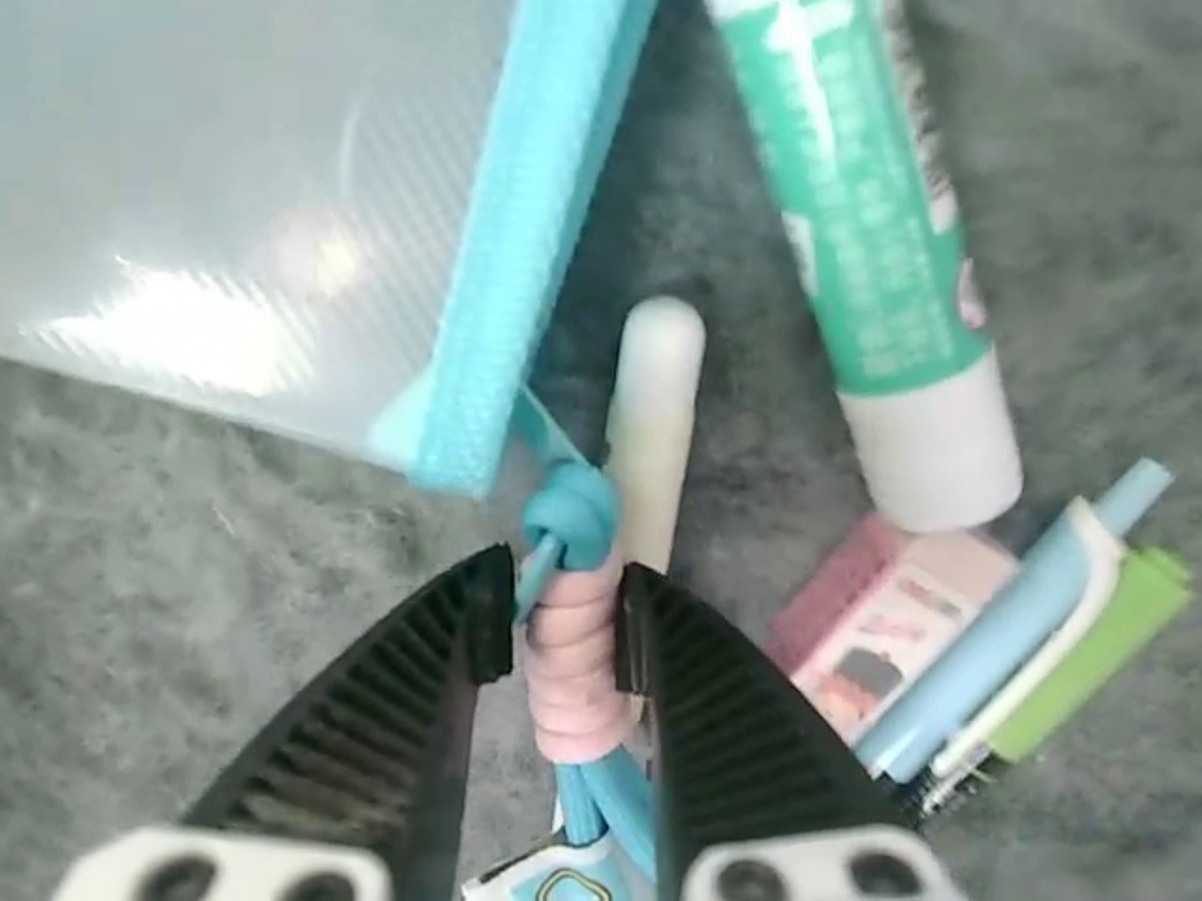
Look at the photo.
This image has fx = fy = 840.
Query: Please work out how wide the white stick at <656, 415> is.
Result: 1.2 cm
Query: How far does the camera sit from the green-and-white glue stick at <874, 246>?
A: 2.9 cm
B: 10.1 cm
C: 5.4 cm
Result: B: 10.1 cm
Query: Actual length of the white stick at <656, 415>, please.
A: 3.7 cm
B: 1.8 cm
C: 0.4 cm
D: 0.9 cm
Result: A: 3.7 cm
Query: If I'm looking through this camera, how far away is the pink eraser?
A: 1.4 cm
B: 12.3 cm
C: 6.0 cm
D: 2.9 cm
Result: B: 12.3 cm
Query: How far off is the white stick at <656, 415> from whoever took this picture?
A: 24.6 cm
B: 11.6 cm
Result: B: 11.6 cm
